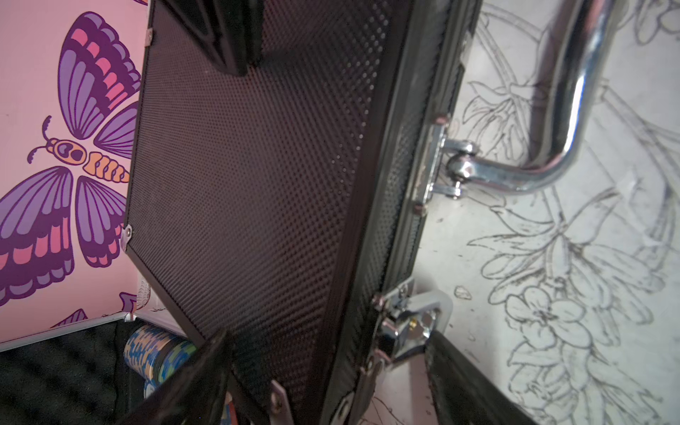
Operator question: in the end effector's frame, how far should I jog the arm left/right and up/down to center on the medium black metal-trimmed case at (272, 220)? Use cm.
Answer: left: 2.0 cm, then up: 4.6 cm
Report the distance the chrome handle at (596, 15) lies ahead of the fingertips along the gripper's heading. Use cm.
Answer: around 3.6 cm
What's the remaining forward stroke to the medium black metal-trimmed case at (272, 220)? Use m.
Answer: around 0.012 m
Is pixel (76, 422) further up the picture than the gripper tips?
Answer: no
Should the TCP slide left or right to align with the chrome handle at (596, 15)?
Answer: right
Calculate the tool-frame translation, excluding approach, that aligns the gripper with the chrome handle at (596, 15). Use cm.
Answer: right: 8.9 cm, then up: 10.6 cm
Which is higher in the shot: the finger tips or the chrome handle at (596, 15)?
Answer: the chrome handle at (596, 15)
